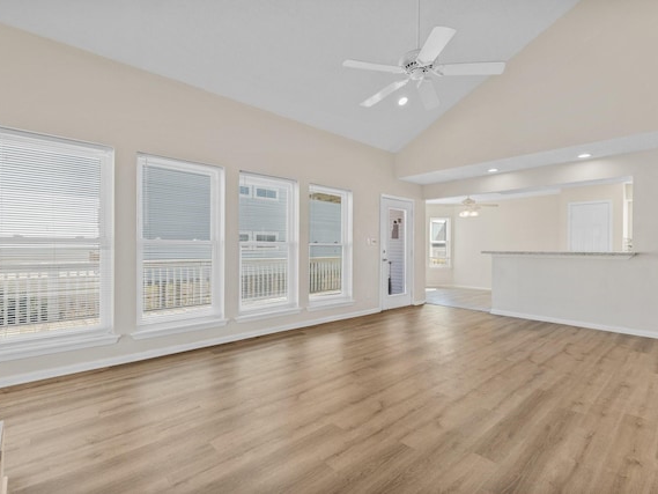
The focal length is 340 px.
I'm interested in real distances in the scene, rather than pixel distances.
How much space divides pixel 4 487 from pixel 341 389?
2090 millimetres

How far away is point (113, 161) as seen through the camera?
349cm

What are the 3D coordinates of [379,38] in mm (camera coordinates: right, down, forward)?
(607, -2475, 4026)

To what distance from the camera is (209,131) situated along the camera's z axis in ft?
13.6

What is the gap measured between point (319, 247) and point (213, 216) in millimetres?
1799

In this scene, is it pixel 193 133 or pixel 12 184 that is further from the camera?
pixel 193 133

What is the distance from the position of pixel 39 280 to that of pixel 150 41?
2540 millimetres

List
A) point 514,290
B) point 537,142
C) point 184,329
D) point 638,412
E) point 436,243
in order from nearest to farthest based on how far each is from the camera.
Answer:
1. point 638,412
2. point 184,329
3. point 537,142
4. point 514,290
5. point 436,243

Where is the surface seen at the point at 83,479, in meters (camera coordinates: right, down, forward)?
(-1.29, 1.23, 1.81)

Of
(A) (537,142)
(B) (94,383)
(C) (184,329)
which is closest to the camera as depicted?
(B) (94,383)

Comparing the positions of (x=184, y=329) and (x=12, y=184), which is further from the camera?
(x=184, y=329)

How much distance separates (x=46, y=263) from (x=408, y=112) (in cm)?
508

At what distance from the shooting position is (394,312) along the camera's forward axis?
20.5ft

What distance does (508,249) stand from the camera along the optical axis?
8.98m

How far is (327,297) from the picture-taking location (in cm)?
563

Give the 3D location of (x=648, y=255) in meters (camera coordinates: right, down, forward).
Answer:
(4.34, 0.11, 4.54)

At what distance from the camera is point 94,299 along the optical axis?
3.48m

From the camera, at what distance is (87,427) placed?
2.32 meters

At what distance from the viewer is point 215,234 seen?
14.1 ft

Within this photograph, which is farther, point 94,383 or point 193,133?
point 193,133

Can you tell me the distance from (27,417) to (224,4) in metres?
3.81

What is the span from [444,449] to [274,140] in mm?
4087

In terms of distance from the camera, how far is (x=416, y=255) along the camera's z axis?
7.05 m
